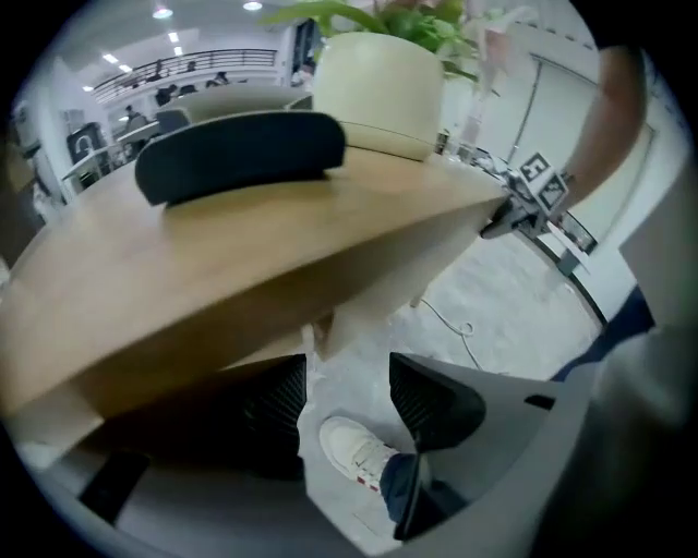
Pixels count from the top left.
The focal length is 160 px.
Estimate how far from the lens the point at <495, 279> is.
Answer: Approximately 31.5in.
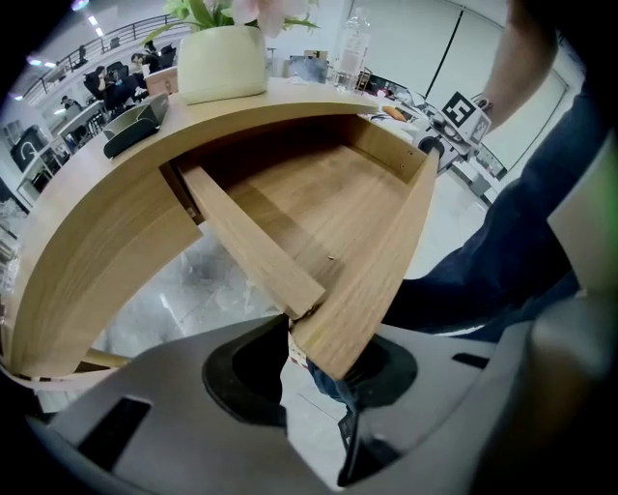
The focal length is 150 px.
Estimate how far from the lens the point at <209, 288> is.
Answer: Approximately 19.7in.
